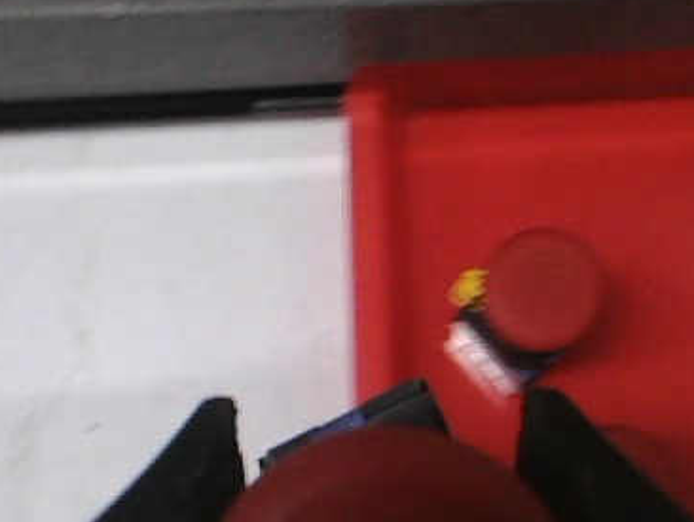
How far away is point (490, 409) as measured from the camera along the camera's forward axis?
13.56 inches

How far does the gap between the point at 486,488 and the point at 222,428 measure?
3.1 centimetres

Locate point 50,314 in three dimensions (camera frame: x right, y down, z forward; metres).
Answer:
(-0.112, 0.020, 0.361)

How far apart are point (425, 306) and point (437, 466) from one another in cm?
27.0

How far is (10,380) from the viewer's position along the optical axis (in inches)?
13.87

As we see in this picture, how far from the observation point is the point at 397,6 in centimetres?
29.4

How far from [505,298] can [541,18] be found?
0.314ft

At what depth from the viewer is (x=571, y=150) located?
37.4 cm

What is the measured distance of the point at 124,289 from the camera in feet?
1.19

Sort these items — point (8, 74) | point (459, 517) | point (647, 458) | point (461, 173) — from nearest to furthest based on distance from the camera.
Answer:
point (459, 517)
point (647, 458)
point (8, 74)
point (461, 173)

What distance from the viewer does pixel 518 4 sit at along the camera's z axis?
29.5cm

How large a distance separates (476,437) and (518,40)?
0.14 m

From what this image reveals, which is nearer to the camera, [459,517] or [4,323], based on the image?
[459,517]

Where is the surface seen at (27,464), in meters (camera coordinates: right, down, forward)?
(-0.113, 0.072, 0.341)

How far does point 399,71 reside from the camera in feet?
1.12

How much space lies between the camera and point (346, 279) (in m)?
0.36

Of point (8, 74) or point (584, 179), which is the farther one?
point (584, 179)

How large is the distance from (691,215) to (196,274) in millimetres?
195

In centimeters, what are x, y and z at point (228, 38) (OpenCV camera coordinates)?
(-3.9, -7.4, 30.9)

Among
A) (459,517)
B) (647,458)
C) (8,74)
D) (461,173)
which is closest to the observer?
(459,517)

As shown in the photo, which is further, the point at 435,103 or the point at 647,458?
the point at 435,103

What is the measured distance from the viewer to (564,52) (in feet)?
1.10

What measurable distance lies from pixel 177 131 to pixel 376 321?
124mm
